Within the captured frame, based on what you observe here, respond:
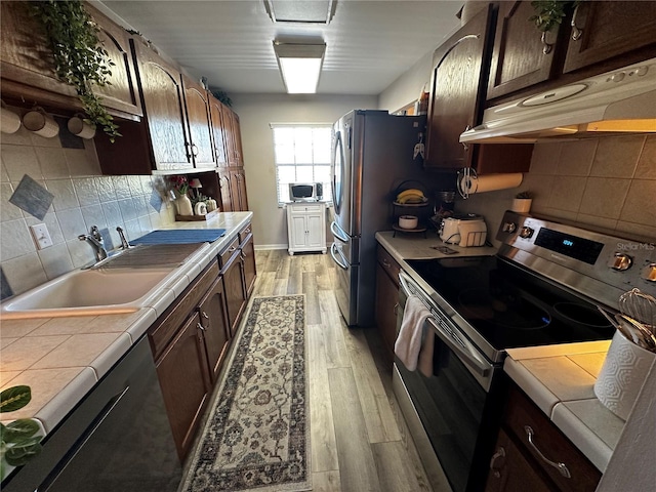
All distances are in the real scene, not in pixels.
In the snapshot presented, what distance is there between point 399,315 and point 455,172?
1.16 meters

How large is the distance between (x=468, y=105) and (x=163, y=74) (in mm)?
1858

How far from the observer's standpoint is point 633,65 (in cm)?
67

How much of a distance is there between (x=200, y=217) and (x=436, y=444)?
2.40m

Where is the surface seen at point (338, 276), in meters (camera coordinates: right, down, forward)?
(0.11, 0.32, 2.83)

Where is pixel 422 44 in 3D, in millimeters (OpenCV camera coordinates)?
(835, -1774, 2363)

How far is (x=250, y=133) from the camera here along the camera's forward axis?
412cm

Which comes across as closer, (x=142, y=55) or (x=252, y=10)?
(x=142, y=55)

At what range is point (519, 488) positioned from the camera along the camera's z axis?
28.5 inches

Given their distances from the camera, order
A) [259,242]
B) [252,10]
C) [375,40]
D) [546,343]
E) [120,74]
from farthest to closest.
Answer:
1. [259,242]
2. [375,40]
3. [252,10]
4. [120,74]
5. [546,343]

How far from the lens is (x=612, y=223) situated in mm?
1040

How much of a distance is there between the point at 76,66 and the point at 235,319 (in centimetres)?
182

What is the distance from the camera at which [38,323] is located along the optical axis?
91cm

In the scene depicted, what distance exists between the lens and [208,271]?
1617 mm

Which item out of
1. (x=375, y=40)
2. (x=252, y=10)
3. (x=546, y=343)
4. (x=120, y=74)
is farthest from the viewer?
(x=375, y=40)

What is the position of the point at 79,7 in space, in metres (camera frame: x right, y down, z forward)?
(-0.91, -0.87, 0.98)

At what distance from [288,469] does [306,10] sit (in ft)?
8.71

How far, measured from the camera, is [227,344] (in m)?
2.03

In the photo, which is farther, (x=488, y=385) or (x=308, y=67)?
(x=308, y=67)

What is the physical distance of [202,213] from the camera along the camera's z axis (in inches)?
99.6

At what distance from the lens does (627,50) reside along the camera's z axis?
27.7 inches

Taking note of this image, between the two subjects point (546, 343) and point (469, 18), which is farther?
point (469, 18)

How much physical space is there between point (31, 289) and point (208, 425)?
1.09 metres
